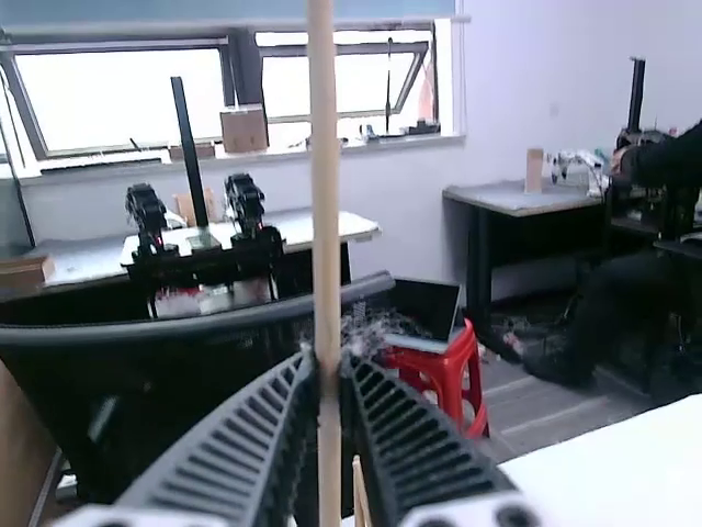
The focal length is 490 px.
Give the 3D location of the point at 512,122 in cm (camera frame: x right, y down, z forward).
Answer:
(75.2, -66.9, 233.1)

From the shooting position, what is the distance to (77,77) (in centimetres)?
173.7

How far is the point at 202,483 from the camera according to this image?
0.084m

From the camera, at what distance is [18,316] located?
1.274 metres

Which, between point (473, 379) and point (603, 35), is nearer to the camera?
point (473, 379)

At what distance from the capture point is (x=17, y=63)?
165.7 centimetres

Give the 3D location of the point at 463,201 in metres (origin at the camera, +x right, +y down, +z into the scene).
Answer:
(0.522, -0.299, 2.327)

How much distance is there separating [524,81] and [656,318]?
1.186m

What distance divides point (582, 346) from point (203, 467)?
76.39 inches

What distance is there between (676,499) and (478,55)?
6.765ft

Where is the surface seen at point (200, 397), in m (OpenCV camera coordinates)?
(-0.181, 0.158, 0.591)

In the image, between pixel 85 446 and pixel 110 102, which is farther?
pixel 110 102

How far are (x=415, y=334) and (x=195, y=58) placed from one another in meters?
1.296

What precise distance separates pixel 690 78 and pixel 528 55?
843 millimetres

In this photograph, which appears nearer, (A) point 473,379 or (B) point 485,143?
(A) point 473,379

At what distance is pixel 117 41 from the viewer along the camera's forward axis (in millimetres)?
1742

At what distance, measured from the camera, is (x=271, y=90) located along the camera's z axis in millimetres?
1973

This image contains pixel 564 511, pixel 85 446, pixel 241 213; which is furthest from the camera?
pixel 241 213

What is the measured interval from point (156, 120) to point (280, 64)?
0.522 metres

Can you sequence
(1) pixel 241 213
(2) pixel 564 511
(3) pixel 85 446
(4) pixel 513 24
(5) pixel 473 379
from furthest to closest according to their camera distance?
1. (4) pixel 513 24
2. (5) pixel 473 379
3. (1) pixel 241 213
4. (3) pixel 85 446
5. (2) pixel 564 511

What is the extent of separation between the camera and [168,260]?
108.0 centimetres

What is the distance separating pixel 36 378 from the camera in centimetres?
55.1

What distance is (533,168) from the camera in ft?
7.265
